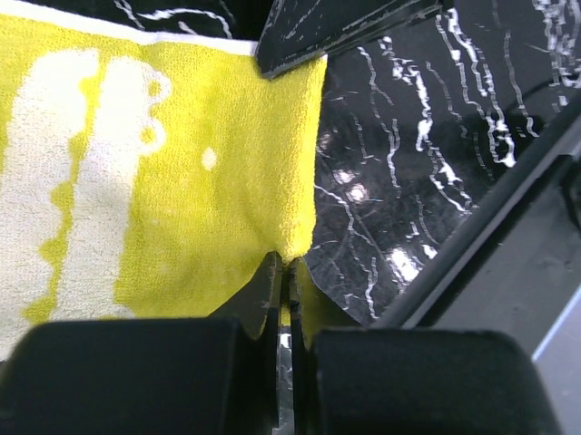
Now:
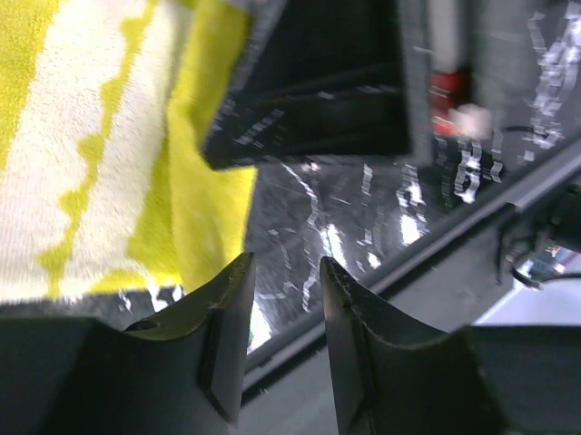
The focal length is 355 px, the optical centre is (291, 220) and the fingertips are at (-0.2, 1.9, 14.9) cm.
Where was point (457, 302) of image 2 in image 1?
[541, 274]
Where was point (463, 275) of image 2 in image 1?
[537, 243]
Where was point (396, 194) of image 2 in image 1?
[430, 179]
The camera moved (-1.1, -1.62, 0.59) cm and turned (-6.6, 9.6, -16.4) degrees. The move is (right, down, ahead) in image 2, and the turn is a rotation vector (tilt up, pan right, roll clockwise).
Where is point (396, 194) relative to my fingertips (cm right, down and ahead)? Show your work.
In image 1: (430, 179)
Lens distortion: small
With the camera's turn undone = (430, 179) rotated by (6.6, -9.6, 16.4) degrees = (378, 172)
Disparity in y = 172 - 194 = -22 px
Pixels from centre = 172 - 220 = -48 px
Depth = (focal length * move down - pixels from centre * move ahead) / disparity = (355 * (-1.62) - (-48) * 0.59) / (-22) = (-575.1 - (-28.32)) / (-22) = -546.78 / (-22) = 24.9 cm
Right of the camera = (x - centre x) * depth / focal length = (396 - 291) * 24.9 / 355 = 7.4 cm
Down from the camera = (y - centre y) * depth / focal length = (194 - 220) * 24.9 / 355 = -1.8 cm
From the fingertips = (right, down, depth) - fingertips = (7.4, -1.8, 24.9) - (-0.2, 1.9, 14.9) = (7.6, -3.7, 10.0) cm
Is that point where the fingertips would close? no
